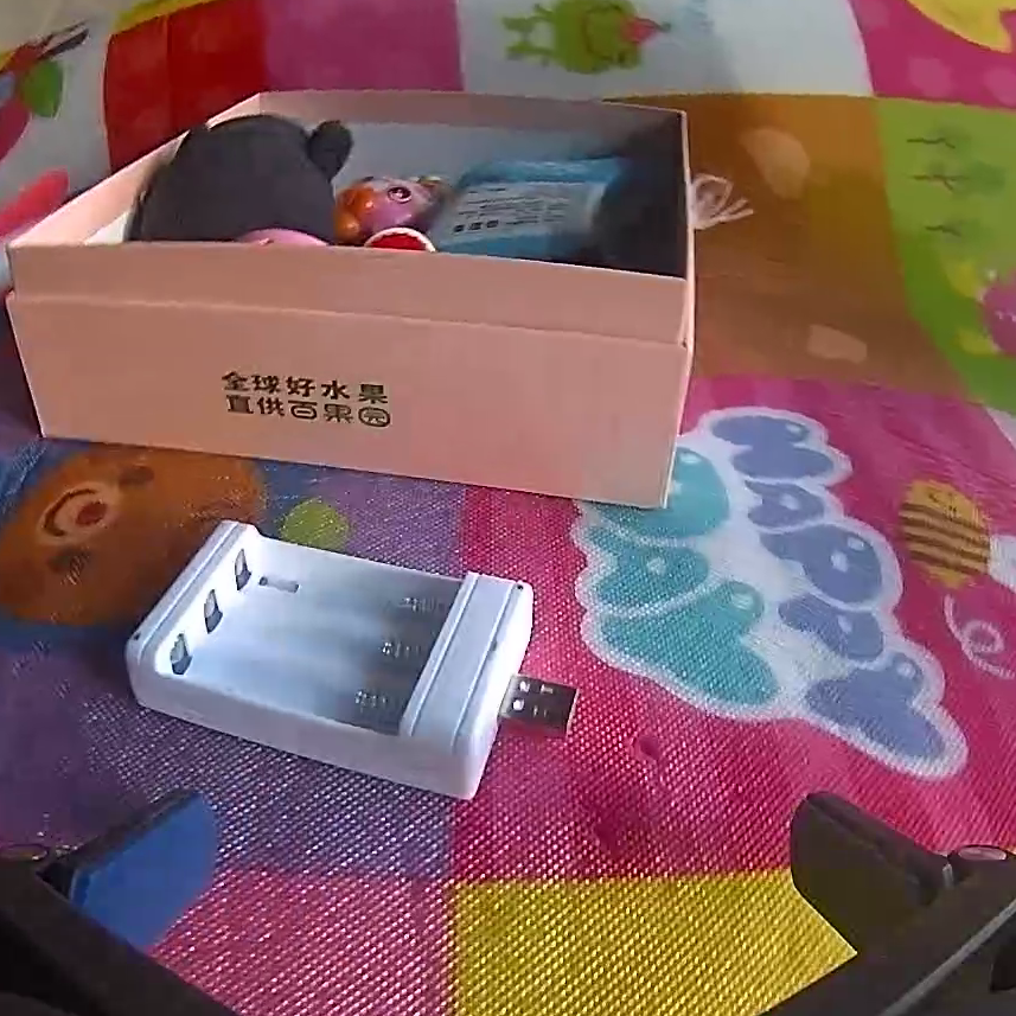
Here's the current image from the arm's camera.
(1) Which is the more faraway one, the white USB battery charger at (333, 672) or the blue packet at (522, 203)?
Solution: The more distant is the blue packet.
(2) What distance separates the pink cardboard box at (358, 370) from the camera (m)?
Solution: 0.227 m from the camera.
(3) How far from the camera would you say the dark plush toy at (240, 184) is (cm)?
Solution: I'd say 26.5 cm.
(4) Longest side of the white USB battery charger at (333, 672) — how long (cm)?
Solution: 9.1 cm.
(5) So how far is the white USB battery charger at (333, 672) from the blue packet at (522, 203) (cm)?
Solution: Looks like 19.9 cm.
